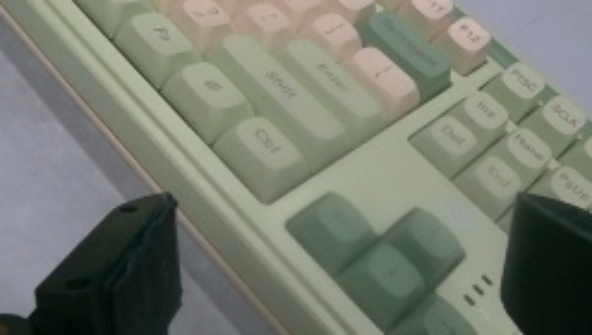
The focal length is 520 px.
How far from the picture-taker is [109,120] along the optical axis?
15.5cm

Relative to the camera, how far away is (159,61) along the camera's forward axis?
152mm

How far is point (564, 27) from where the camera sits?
334 mm

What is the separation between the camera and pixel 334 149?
0.504 ft

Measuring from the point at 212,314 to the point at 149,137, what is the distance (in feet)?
0.17

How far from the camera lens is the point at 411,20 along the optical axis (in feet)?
0.67

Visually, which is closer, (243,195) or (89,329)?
(89,329)

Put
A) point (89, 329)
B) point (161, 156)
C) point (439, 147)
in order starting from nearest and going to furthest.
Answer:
point (89, 329) → point (161, 156) → point (439, 147)

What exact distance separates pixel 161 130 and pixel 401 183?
0.07 m

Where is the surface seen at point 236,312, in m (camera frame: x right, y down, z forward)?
(-0.016, 0.040, 0.140)

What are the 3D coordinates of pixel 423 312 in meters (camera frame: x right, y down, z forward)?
(0.031, 0.036, 0.125)

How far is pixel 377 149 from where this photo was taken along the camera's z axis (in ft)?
0.54

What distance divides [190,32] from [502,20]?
0.22 m

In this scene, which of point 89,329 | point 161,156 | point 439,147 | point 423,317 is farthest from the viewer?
point 439,147

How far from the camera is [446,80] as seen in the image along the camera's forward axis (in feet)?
0.63

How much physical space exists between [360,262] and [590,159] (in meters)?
0.10

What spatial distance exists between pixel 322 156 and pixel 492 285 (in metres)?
0.06

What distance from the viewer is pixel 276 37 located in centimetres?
17.4

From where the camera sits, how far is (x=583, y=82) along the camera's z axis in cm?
29.7

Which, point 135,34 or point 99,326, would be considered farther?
point 135,34

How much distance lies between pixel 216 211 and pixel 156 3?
0.247 feet

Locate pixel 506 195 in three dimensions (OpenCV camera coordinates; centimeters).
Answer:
(6.6, 0.9, 16.1)

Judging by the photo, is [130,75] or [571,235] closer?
[571,235]
